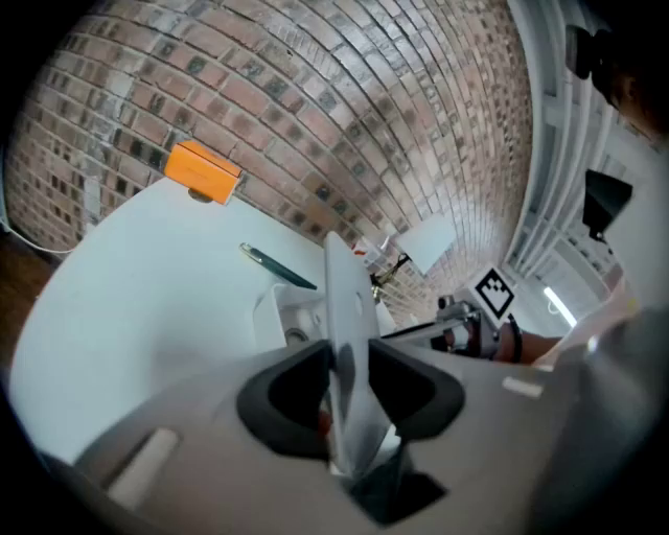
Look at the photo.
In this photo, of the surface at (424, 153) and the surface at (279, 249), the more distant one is the surface at (424, 153).
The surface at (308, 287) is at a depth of 30.8cm.
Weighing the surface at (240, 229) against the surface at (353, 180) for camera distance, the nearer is the surface at (240, 229).
